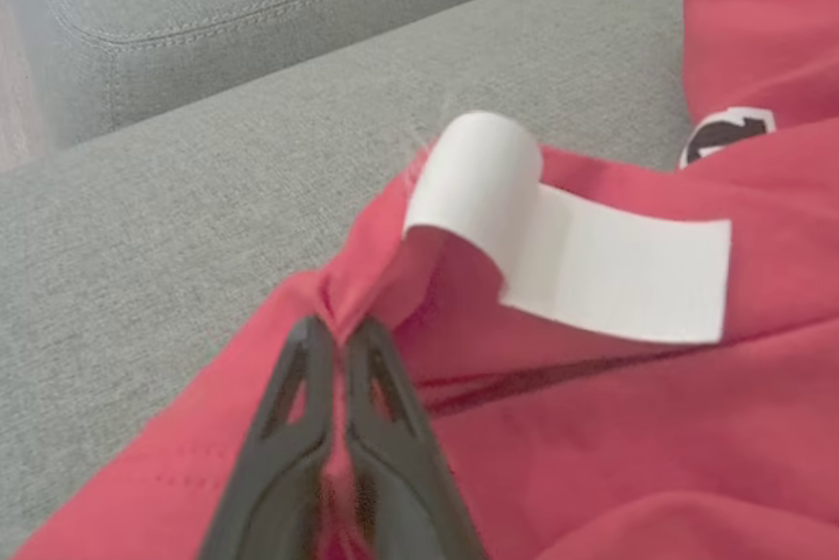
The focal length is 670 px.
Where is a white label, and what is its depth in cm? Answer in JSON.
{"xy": [582, 255], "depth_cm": 11.4}
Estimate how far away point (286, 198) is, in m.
0.211
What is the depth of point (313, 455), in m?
0.079
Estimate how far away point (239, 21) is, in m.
0.402
